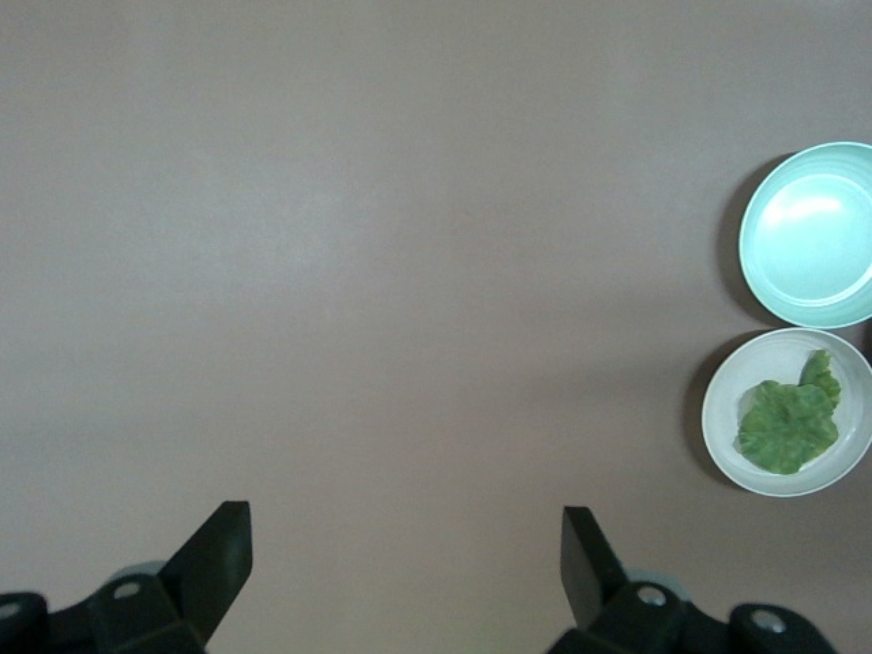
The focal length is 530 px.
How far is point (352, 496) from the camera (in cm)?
64.2
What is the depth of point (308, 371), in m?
0.62
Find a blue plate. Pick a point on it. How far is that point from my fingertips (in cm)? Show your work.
Where the fingertips would meet: at (407, 532), depth ≈ 16.4 cm
Blue plate: at (807, 224), depth ≈ 57.9 cm
Ahead = object depth - fingertip depth = 57.9 - 16.4 = 41.5 cm
Right of the fingertips ≈ 41.6 cm
Down from the fingertips ≈ -18.3 cm
Total distance = sqrt(ahead^2 + right^2 + down^2) = sqrt(41.5^2 + 41.6^2 + (-18.3)^2) = 61.5 cm
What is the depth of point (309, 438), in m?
0.63
